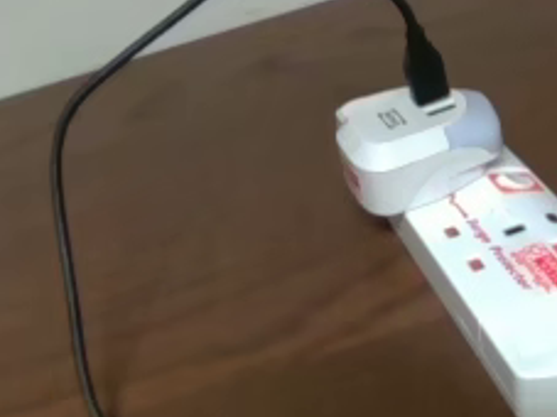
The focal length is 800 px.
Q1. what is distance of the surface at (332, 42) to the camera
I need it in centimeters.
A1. 55.1 cm

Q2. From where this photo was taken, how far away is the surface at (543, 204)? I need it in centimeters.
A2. 33.7 cm

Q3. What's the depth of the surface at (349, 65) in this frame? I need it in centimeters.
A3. 52.2 cm

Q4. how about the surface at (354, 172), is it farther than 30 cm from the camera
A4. yes

